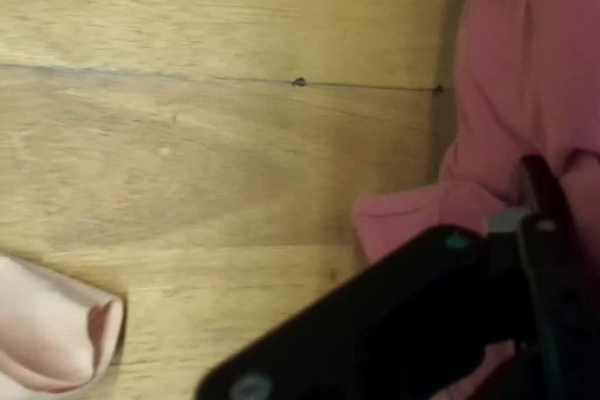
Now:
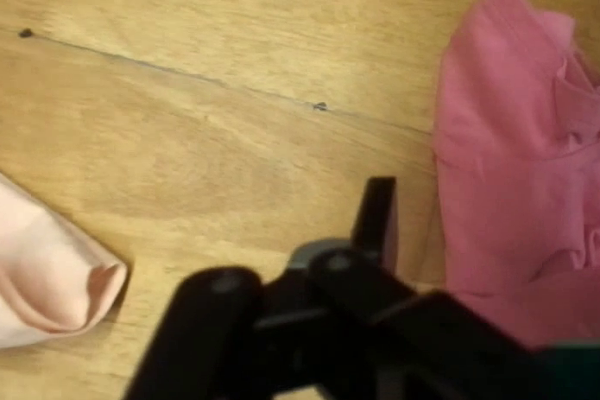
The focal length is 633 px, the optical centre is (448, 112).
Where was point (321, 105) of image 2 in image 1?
[300, 81]
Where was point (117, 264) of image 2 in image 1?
[112, 300]
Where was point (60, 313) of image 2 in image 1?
[62, 369]
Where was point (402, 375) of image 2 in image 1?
on the gripper
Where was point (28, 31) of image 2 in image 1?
out of view
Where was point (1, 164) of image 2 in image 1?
out of view
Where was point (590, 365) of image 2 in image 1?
on the gripper
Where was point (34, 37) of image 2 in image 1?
out of view
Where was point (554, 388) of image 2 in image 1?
on the gripper
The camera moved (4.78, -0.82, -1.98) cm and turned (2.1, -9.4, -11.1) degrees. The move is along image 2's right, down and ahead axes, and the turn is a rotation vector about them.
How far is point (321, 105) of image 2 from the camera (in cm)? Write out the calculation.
Same point in image 1: (300, 81)
Lens distortion: small
With the camera's turn undone = (300, 81) rotated by (-2.1, 9.4, 11.1) degrees = (412, 87)
Disparity in x = 412 - 321 = 91 px
Pixels from centre = 412 - 448 = -36 px
Depth = (focal length * move right - pixels from centre * move ahead) / disparity = (633 * 4.78 - (-36) * (-1.98)) / 91 = (3025.74 - 71.28) / 91 = 2954.46 / 91 = 32.5 cm
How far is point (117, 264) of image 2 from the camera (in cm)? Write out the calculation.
Same point in image 1: (112, 300)
Lens distortion: small
With the camera's turn undone = (112, 300) rotated by (-2.1, 9.4, 11.1) degrees = (203, 256)
Disparity in x = 203 - 117 = 86 px
Pixels from centre = 203 - 448 = -245 px
Depth = (focal length * move right - pixels from centre * move ahead) / disparity = (633 * 4.78 - (-245) * (-1.98)) / 86 = (3025.74 - 485.1) / 86 = 2540.64 / 86 = 29.5 cm
